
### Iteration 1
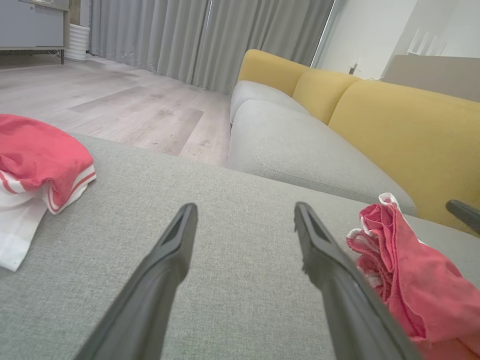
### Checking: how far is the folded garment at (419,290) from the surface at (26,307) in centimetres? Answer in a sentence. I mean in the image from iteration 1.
I'd say 31.6 cm.


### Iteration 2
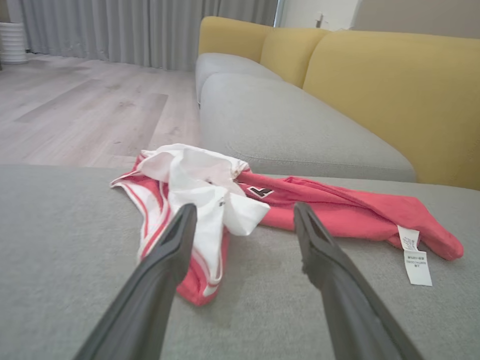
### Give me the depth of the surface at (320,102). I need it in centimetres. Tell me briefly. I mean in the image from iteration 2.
Roughly 108.6 cm.

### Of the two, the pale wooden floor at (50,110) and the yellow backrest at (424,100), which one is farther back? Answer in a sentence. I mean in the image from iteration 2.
The farther one is the pale wooden floor.

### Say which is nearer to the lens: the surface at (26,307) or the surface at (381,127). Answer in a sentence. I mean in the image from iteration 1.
The surface at (26,307) sits closer.

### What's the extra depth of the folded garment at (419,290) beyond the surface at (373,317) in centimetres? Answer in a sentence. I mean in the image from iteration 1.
The folded garment at (419,290) sits 15.1 cm further back.

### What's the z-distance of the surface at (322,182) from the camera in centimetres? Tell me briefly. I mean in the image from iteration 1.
66.0 cm, roughly.

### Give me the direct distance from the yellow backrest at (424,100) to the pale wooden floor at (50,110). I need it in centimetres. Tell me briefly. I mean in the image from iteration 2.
Straight line: 187.9 cm.

